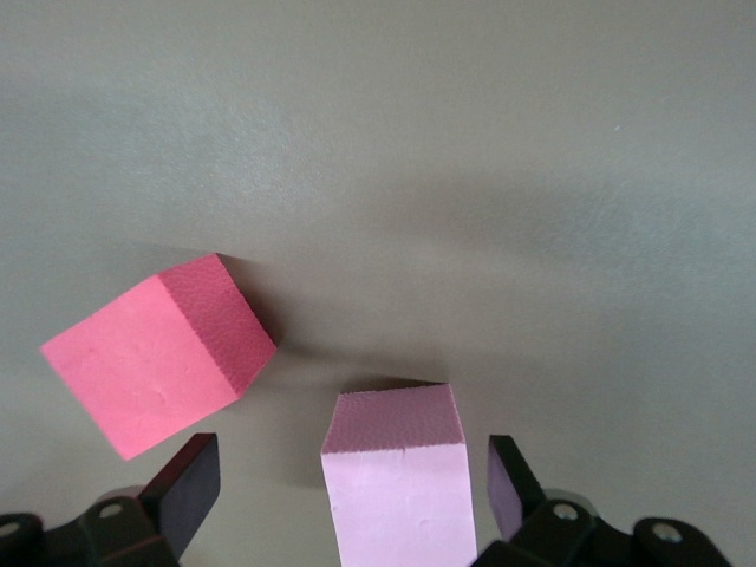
To turn away from the red block at (161,354), should the wrist camera pan right or left?
Right

If you average the pixel positions of the pink block at (396,473) and the red block at (161,354), is the result to the left or right of the red block at (161,354)?
Right

